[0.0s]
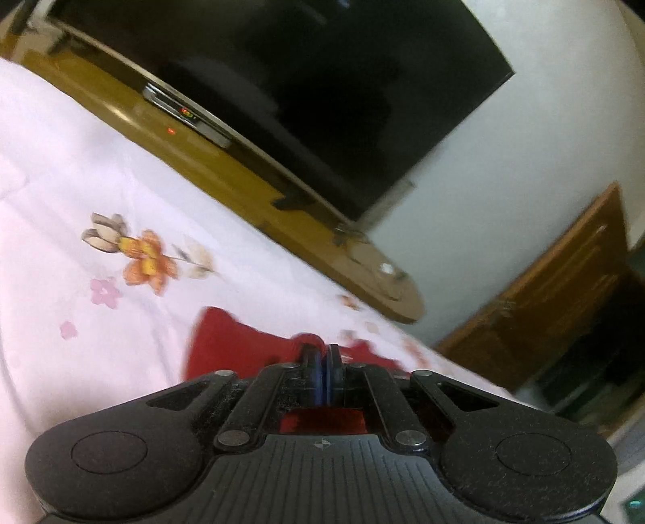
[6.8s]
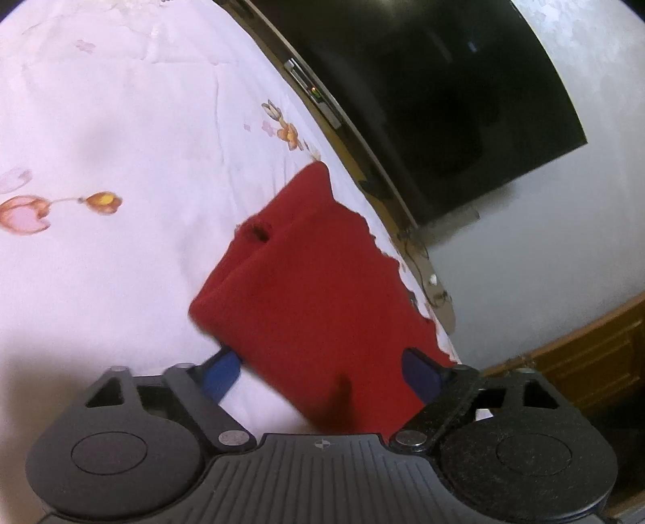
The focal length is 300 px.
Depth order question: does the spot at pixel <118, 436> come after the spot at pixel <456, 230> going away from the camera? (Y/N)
N
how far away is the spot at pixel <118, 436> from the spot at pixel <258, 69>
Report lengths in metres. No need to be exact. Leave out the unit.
0.35
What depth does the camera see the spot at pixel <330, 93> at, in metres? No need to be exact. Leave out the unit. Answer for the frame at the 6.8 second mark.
0.72
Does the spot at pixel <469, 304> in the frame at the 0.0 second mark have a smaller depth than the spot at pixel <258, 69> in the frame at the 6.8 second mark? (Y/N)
N
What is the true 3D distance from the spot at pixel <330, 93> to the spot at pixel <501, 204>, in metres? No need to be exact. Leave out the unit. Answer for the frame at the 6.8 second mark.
0.79
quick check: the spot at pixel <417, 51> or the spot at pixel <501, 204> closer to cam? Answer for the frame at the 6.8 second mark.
spot at pixel <417, 51>
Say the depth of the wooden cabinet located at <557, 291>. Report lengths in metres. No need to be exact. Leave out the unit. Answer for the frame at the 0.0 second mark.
1.27
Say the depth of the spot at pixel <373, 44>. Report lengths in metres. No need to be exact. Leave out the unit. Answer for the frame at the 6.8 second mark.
0.62
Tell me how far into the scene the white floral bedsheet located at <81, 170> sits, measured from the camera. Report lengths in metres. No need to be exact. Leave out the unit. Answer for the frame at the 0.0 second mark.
0.14
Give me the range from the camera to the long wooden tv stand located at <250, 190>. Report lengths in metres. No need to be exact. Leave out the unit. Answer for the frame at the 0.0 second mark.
0.62
